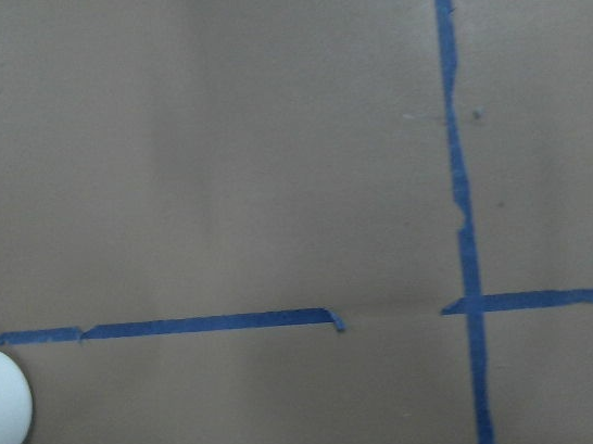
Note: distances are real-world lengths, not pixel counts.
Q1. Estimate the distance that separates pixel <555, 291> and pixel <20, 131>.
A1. About 38.3 cm.

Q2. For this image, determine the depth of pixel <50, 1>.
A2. Estimated at 37.3 cm.

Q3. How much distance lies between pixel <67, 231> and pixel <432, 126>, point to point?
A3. 26.4 cm or so.

